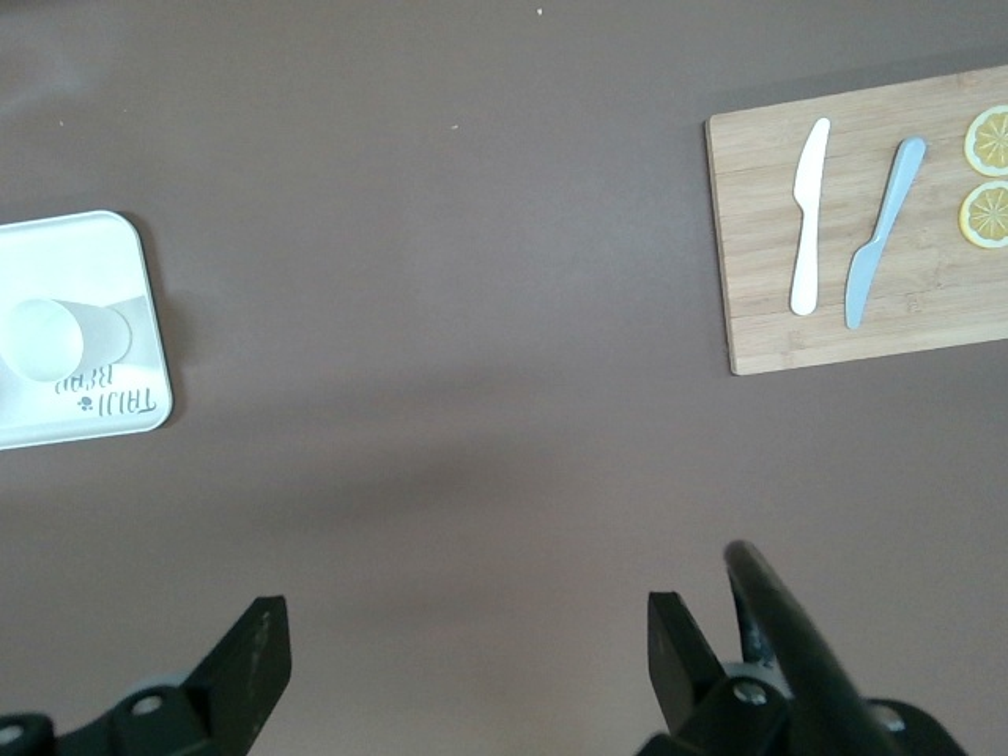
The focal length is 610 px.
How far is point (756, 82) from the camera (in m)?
0.549
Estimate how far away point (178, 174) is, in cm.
58.6
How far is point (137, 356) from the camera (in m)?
0.608
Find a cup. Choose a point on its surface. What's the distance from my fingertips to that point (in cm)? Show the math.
Where the fingertips would meet: at (467, 602), depth: about 16.4 cm
Cup: at (54, 339), depth: about 53.6 cm
Forward = object depth - fingertip depth = 53.6 - 16.4 = 37.2 cm
Right of the fingertips: about -39.2 cm
Down from the fingertips: about -9.6 cm
Distance = sqrt(forward^2 + right^2 + down^2) = sqrt(37.2^2 + (-39.2)^2 + (-9.6)^2) = 54.9 cm
